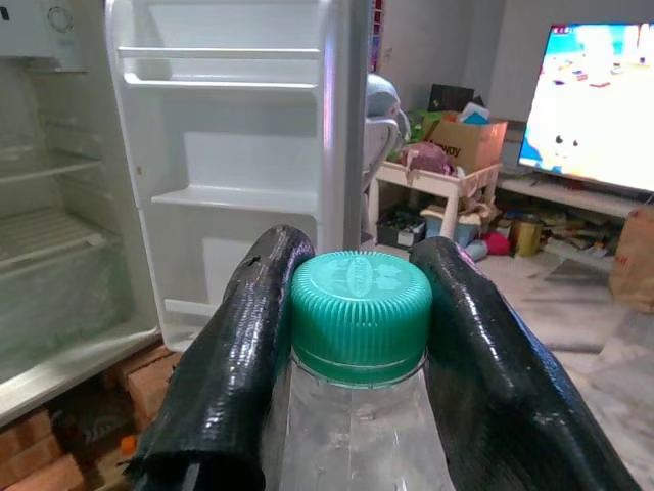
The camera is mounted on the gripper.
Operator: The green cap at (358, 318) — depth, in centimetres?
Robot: 7.4 centimetres
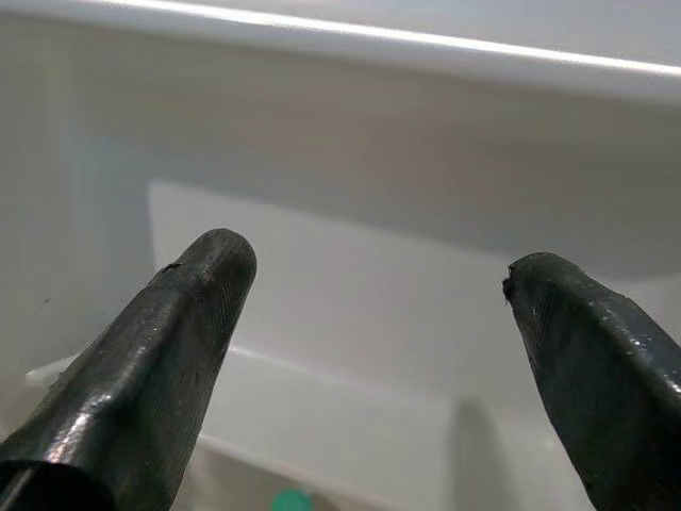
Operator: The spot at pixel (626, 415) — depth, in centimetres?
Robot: 6.1 centimetres
